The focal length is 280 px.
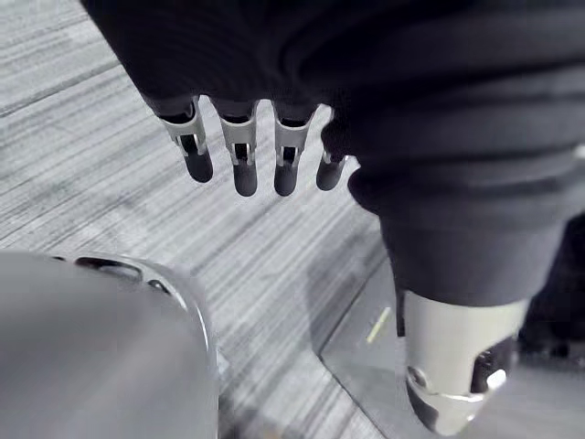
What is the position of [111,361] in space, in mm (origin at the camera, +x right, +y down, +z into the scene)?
(-127, 90, 187)

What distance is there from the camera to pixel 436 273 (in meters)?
0.07

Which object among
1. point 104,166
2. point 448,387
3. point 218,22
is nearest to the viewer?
point 218,22

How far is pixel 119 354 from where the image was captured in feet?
0.64

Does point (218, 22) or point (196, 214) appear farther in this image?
point (196, 214)

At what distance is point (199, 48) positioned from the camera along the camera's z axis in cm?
6.7

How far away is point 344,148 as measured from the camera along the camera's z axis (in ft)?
0.23

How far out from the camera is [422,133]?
51mm

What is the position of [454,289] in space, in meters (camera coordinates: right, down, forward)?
(0.037, 0.015, 0.067)

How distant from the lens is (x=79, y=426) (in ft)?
0.48

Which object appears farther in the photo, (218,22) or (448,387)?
(448,387)

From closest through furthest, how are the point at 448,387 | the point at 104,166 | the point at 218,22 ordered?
the point at 218,22 < the point at 448,387 < the point at 104,166

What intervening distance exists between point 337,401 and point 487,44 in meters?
0.70

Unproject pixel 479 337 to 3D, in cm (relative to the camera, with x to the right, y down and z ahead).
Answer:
(4.7, 2.8, 7.2)

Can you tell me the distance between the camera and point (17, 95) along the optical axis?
1.533 ft

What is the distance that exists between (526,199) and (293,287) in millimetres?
596

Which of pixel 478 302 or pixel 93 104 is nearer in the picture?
pixel 478 302

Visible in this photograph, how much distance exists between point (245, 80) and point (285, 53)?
1.9cm

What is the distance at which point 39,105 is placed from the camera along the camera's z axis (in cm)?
48.0

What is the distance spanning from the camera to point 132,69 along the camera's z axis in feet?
0.26

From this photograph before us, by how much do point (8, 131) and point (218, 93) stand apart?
60.0 centimetres

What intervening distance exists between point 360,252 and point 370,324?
0.619 ft

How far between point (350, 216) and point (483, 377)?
670mm
